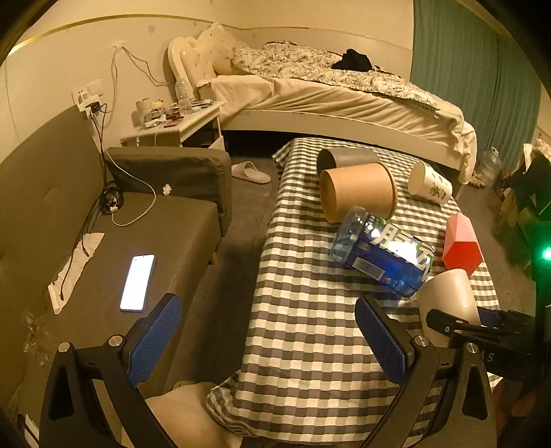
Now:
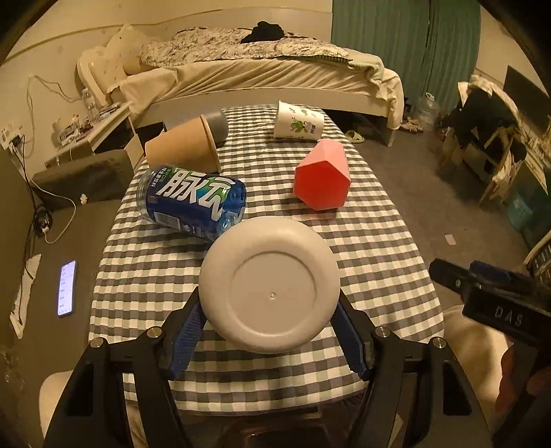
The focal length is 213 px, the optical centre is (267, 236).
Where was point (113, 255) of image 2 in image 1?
[280, 286]
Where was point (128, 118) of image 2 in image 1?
[217, 118]
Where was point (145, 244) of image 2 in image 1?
[322, 281]
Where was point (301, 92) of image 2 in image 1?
[391, 133]
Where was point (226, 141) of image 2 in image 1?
hidden
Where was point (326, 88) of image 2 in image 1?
[412, 133]
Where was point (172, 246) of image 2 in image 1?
[353, 289]
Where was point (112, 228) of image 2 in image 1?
[270, 251]
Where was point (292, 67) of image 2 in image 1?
[385, 106]
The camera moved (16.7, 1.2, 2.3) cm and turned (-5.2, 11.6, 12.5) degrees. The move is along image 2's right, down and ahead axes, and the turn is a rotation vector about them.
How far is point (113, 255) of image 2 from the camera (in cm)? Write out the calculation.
Match in image 1: (280, 286)
Lens distortion: too large to triangulate
Depth by eye ≈ 21.0 cm
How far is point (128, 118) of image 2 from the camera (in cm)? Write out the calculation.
Match in image 1: (217, 118)
Lens distortion: too large to triangulate
Depth by eye ≈ 91.0 cm
